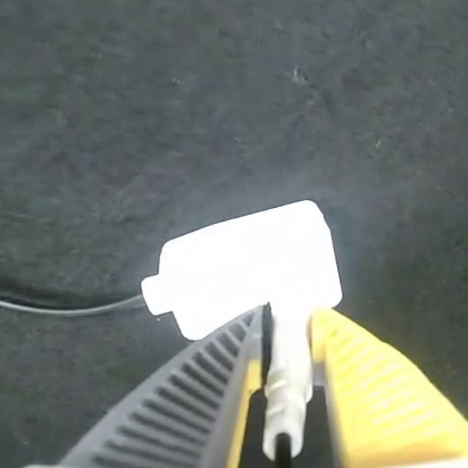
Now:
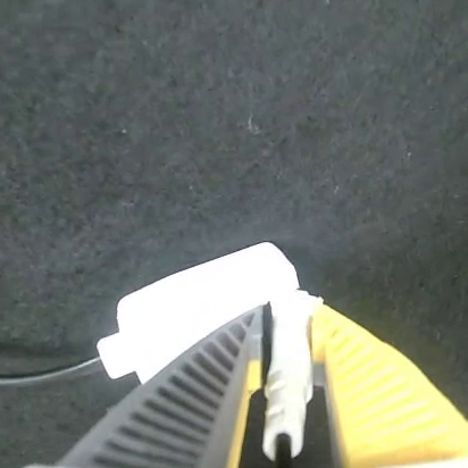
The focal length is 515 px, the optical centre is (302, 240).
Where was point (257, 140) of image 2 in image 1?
[302, 91]
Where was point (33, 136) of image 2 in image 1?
[91, 85]
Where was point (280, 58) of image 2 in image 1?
[326, 10]
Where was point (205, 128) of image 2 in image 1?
[252, 80]
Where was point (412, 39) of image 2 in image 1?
out of view
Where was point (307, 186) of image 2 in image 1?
[349, 140]
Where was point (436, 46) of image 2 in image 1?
out of view
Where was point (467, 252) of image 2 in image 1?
out of view
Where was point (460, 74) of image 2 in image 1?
out of view
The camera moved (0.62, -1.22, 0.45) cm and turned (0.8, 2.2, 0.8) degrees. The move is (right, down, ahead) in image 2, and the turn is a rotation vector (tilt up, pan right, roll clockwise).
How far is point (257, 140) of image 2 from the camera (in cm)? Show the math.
Same point in image 1: (302, 91)
Lens distortion: small
With the camera's turn undone = (302, 91) rotated by (-0.8, -2.2, -0.8) degrees = (280, 99)
Shift in y = 99 - 140 = -41 px
Pixels from centre = 99 - 240 = -141 px
Depth = (focal length * move down - pixels from centre * move ahead) / shift = (515 * (-1.22) - (-141) * 0.45) / (-41) = (-628.3 - (-63.45)) / (-41) = -564.85 / (-41) = 13.8 cm
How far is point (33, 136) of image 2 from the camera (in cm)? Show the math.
Same point in image 1: (91, 85)
Lens distortion: small
With the camera's turn undone = (91, 85) rotated by (-0.8, -2.2, -0.8) degrees = (66, 93)
Shift in y = 93 - 136 = -43 px
Pixels from centre = 93 - 240 = -147 px
Depth = (focal length * move down - pixels from centre * move ahead) / shift = (515 * (-1.22) - (-147) * 0.45) / (-43) = (-628.3 - (-66.15)) / (-43) = -562.15 / (-43) = 13.1 cm
